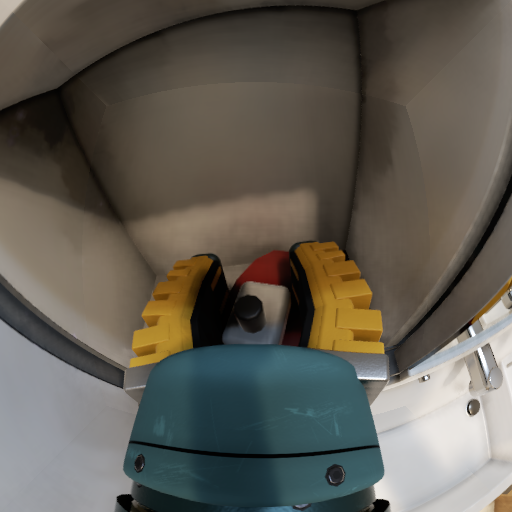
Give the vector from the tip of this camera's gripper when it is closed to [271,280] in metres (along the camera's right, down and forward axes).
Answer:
(0.009, 0.001, 0.023)

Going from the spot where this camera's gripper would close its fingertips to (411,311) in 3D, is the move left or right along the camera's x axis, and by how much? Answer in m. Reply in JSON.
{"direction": "right", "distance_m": 0.073}

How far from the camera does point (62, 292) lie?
0.084m

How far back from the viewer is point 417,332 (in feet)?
0.289

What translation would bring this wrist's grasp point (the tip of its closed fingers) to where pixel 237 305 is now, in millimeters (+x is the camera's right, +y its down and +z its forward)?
(-9, 7, -24)

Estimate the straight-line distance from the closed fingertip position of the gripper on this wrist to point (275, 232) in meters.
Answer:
0.057

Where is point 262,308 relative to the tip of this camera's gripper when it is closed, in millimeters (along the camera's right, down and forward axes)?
(2, 8, -26)

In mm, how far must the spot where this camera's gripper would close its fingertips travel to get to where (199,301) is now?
38

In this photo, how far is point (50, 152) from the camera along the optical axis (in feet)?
0.244

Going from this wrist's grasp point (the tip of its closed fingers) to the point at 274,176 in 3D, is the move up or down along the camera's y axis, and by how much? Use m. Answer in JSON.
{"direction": "up", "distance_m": 0.063}

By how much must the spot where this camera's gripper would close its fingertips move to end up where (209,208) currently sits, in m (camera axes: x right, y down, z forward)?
(-0.032, -0.046, 0.027)

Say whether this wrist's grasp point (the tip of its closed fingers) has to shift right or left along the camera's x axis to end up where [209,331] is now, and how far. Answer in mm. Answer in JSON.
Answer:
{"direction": "left", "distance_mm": 21}

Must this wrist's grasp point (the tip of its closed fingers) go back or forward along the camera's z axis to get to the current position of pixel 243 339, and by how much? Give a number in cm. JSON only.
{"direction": "back", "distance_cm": 1.9}

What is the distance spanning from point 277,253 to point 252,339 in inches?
2.87

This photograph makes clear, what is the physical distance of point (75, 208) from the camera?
9.9 centimetres

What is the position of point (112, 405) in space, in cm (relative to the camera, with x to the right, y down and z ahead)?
(-8.2, 8.6, 8.8)

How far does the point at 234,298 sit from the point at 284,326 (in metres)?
0.041

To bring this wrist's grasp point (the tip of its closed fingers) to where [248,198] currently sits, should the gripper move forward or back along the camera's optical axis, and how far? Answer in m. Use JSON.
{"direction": "forward", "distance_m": 0.023}

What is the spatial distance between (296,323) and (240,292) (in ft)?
0.117

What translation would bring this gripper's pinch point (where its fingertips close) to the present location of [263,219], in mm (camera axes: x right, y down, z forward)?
(5, -40, 36)
